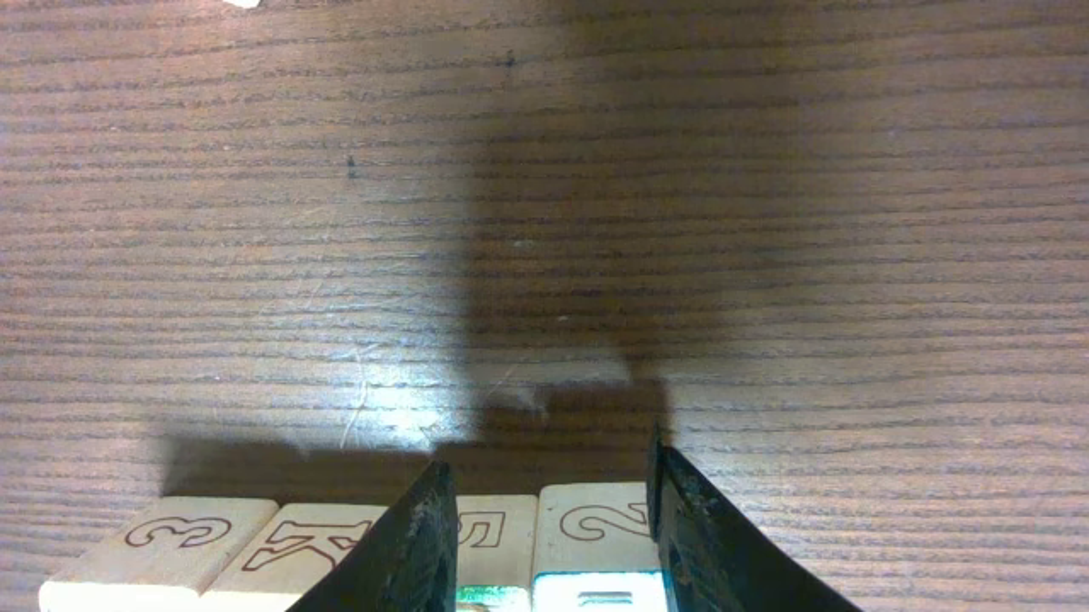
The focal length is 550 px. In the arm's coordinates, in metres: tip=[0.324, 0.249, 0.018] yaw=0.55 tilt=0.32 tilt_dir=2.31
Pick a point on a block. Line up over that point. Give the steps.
Block: pixel (153, 566)
Going straight down, the gripper lands at: (547, 447)
Gap right in the image: about -0.074 m
Gap up in the image: about -0.018 m
Image right, in the arm's axes = (cos(yaw), sin(yaw)) = (cos(0.55), sin(0.55)) = (0.853, 0.523)
Image up, in the arm's axes = (-sin(yaw), cos(yaw)) = (-0.523, 0.853)
Move = gap right * image right + gap up * image up = -0.074 * (0.853, 0.523) + (-0.018) * (-0.523, 0.853) = (-0.054, -0.054) m
Target = tip + move = (0.324, 0.249) + (-0.054, -0.054) = (0.270, 0.195) m
Distance to move = sqrt((-0.054)^2 + (-0.054)^2) = 0.076 m
Lined up to begin with (within 0.02 m)? 0.076 >= 0.02, so no
